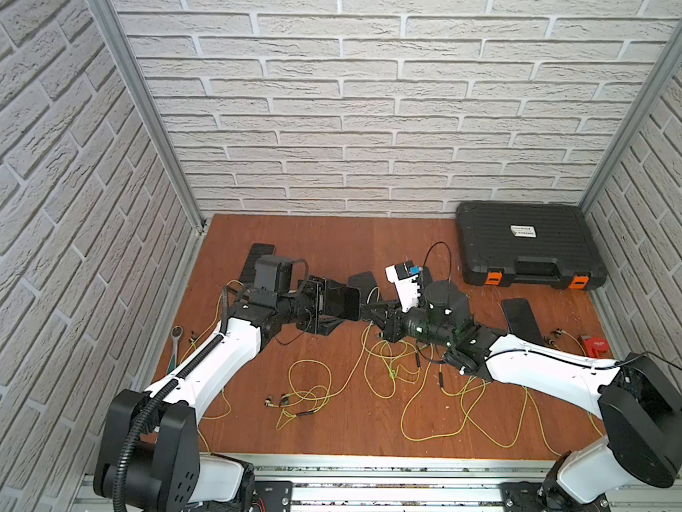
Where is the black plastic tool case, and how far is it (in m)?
(503, 244), 1.101 m
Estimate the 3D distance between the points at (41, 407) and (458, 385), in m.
0.801
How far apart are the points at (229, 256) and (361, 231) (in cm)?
40.0
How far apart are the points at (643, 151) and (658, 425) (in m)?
0.777
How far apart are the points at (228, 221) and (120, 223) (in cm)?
38.8
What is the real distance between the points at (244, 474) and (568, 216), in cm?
107.4
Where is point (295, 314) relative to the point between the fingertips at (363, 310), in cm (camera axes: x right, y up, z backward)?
-12.5, 0.3, 8.4
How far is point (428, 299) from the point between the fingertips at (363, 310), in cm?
19.4
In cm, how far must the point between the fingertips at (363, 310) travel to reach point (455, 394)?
30.3
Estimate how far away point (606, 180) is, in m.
1.097
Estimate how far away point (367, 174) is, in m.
1.140
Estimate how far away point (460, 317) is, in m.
0.644
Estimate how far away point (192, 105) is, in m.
0.975
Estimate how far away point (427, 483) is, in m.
0.789
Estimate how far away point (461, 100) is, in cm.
97.1
